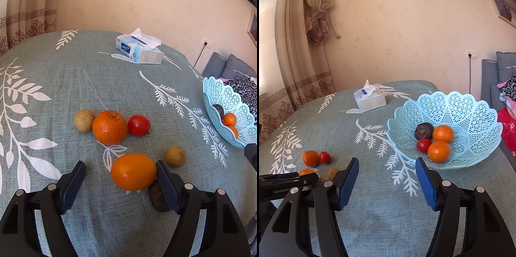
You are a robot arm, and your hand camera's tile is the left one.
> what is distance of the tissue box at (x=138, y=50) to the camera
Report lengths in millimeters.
~252 millimeters
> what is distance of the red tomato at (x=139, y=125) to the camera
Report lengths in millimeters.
~143 millimeters
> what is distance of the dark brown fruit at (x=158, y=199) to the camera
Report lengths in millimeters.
~98 millimeters
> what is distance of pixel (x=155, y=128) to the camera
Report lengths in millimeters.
~173 millimeters
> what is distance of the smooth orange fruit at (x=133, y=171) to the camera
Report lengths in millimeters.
~99 millimeters
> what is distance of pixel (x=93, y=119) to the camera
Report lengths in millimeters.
~134 millimeters
